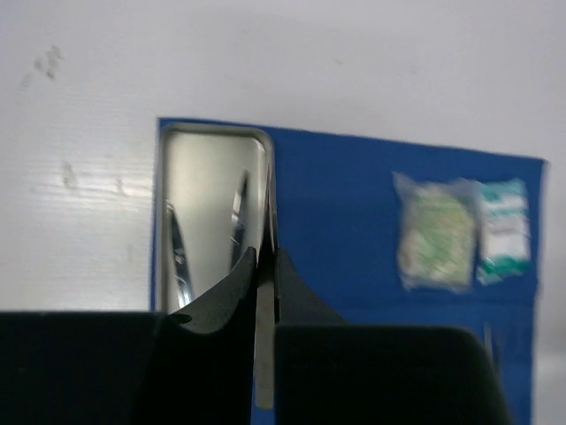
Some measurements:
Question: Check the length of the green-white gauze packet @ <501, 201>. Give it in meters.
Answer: 0.104 meters

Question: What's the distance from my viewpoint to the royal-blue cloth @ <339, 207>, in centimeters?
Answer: 32.9 centimeters

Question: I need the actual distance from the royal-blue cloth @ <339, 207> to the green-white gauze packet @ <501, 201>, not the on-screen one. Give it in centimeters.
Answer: 17.4 centimeters

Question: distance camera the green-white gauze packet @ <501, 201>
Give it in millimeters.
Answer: 353 millimeters

